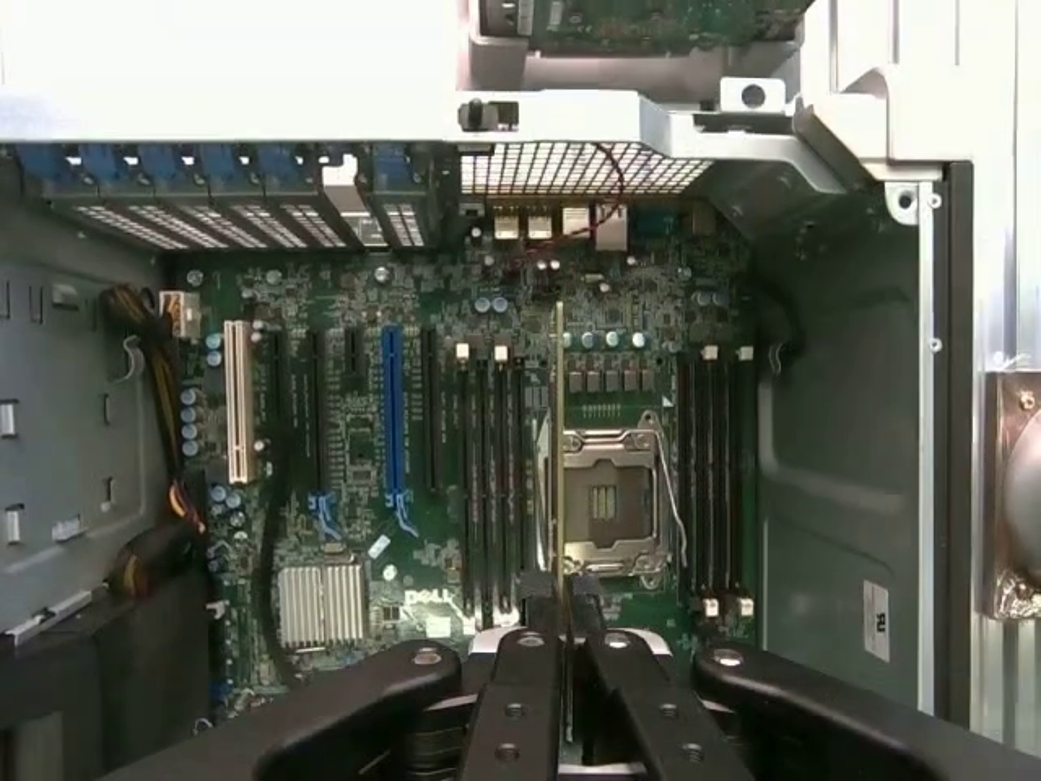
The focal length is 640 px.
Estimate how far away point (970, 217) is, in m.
0.22
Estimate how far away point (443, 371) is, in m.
0.36
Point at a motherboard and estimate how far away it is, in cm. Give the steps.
Location: (392, 383)
Endpoints: (206, 486), (753, 413)
Size in the image = sqrt((753 - 206)^2 + (486 - 413)^2) = 552 px
Physical size ≈ 30.8 cm
Distance = focal length * physical size / size in the image = 640 * 30.8 / 552 = 35.7 cm
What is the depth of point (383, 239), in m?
0.32
